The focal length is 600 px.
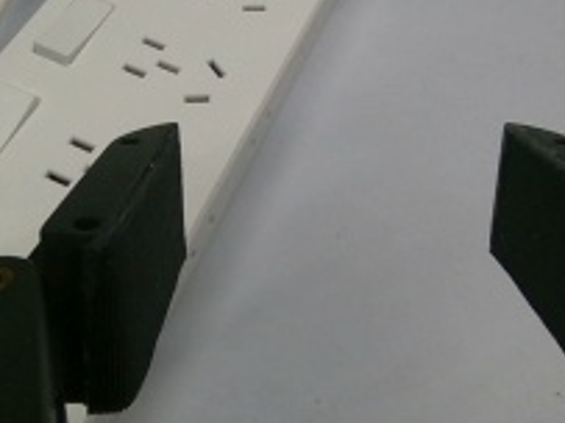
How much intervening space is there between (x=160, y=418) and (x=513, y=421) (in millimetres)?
106

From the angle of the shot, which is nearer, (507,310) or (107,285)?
(107,285)

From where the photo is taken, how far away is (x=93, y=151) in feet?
0.603

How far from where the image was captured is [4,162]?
17.8cm

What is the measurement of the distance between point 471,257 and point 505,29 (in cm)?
10.8

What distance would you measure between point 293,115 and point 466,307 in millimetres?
91

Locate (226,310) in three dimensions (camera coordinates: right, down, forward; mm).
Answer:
(-17, 30, 192)

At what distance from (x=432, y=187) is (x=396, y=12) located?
0.271 ft

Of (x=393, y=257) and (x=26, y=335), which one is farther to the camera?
(x=393, y=257)

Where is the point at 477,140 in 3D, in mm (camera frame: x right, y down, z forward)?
(74, -27, 226)

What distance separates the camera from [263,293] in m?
0.195

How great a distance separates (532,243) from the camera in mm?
98

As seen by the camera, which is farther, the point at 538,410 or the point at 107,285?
the point at 538,410

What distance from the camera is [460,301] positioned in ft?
0.657

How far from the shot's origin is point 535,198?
3.77 inches

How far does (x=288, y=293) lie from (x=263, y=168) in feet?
0.150

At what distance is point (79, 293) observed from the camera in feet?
0.249

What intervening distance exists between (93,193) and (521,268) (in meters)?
0.070

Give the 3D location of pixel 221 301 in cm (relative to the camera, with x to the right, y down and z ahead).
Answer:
(-1.9, 2.8, 19.3)

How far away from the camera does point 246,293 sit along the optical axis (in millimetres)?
195

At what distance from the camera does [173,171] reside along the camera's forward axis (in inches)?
3.95

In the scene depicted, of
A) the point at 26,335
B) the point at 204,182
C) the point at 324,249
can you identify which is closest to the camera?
the point at 26,335

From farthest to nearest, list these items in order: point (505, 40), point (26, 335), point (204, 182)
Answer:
point (505, 40) → point (204, 182) → point (26, 335)
